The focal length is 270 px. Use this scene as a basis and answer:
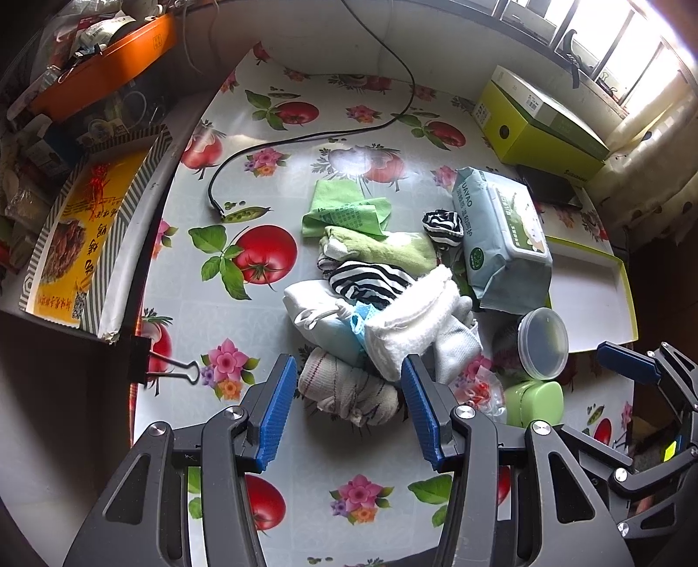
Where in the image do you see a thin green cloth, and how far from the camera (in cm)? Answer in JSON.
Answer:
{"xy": [345, 212], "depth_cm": 25.4}

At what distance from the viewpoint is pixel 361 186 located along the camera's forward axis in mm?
306

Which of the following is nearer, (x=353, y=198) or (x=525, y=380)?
(x=525, y=380)

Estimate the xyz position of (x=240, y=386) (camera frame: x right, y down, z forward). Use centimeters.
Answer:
(-9.8, 8.6, 22.3)

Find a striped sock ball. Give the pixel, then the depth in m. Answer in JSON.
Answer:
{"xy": [443, 223], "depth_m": 0.248}

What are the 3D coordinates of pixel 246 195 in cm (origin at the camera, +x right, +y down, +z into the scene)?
(-11.8, -11.4, 28.6)

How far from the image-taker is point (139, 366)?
213 mm

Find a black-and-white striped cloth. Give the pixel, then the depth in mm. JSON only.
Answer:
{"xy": [371, 279], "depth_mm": 207}

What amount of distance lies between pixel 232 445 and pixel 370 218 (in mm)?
223

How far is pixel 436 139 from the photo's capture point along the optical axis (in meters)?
0.360

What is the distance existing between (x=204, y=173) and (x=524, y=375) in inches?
16.92

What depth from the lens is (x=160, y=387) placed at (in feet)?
0.690

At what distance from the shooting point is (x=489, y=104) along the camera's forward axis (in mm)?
347

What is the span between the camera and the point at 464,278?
0.921 ft

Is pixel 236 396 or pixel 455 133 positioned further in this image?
pixel 455 133

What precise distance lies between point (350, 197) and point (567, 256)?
1.122 ft

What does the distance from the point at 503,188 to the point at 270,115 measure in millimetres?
345

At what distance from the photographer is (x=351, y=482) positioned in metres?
0.203

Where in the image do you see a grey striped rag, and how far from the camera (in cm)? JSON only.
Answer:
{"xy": [349, 388], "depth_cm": 19.1}

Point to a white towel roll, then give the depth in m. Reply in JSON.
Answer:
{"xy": [415, 314], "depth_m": 0.175}

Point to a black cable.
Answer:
(306, 136)

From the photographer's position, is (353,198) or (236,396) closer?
(236,396)

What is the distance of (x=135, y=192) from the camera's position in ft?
0.860
